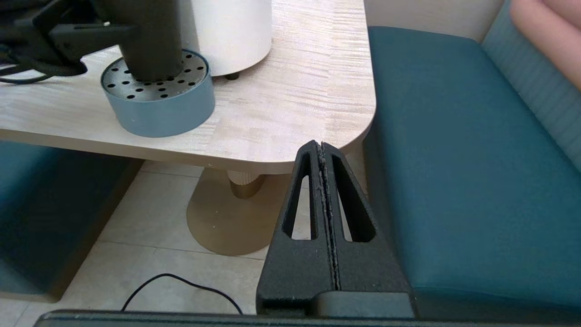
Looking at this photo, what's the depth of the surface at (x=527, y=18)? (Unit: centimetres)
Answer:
About 101.1 centimetres.
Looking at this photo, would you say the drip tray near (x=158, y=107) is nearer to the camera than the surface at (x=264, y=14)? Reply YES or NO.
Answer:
YES.
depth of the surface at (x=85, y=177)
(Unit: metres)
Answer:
About 0.881 metres.
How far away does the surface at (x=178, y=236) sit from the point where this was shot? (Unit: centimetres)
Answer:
About 102.8 centimetres.
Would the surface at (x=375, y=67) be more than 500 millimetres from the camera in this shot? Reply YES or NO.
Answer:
YES.
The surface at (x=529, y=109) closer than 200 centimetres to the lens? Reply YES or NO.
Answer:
YES.
